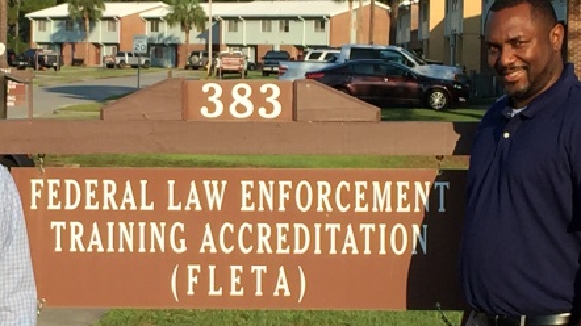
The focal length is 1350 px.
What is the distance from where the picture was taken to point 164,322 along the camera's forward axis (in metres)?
9.64

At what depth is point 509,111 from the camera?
409 cm

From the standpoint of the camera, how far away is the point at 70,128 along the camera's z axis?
5.33 metres

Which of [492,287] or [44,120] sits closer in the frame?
[492,287]

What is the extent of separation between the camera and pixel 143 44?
5397 centimetres

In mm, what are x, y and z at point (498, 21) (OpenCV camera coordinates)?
(619, -420, 4047)

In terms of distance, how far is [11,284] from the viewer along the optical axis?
13.4ft

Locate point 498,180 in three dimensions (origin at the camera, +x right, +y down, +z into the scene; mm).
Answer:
(612, 52, 3990)

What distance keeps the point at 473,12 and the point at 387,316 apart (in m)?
54.3

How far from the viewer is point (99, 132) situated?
17.4 ft

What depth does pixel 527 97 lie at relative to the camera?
13.2 feet

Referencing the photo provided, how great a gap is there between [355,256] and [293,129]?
55 centimetres

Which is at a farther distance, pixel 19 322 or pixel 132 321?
pixel 132 321

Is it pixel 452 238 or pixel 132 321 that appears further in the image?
pixel 132 321

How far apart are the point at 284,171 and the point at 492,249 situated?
145 centimetres

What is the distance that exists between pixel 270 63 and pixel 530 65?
73.8 m

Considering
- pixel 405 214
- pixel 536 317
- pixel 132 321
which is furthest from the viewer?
pixel 132 321

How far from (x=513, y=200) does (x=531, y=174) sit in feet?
0.33

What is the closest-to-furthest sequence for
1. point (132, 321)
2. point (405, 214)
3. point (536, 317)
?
point (536, 317), point (405, 214), point (132, 321)

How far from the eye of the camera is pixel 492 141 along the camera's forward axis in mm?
4118

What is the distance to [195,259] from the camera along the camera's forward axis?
523 centimetres

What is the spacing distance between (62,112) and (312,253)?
34167 mm

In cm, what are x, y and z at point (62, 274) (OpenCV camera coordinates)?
(-89, 43, 525)
